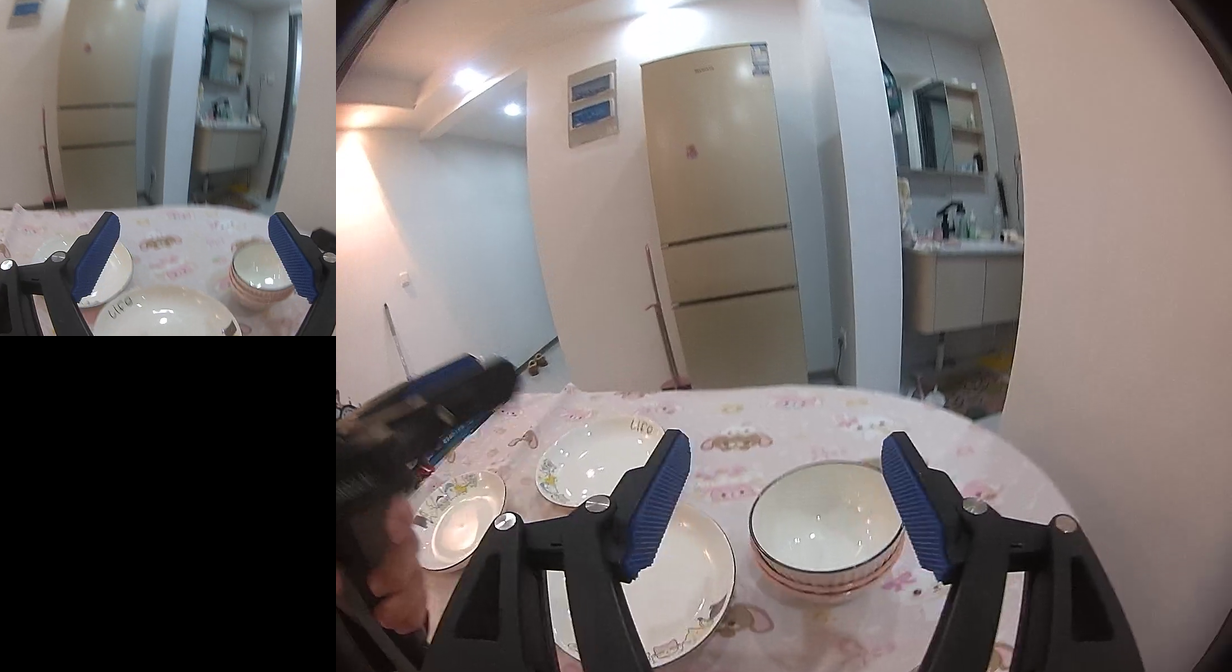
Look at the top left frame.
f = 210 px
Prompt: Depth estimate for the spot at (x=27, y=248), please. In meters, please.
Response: 0.368

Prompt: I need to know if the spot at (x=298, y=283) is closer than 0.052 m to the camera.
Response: No

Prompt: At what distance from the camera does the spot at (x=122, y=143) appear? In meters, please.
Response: 1.320

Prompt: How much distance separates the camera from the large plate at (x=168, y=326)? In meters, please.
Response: 0.248

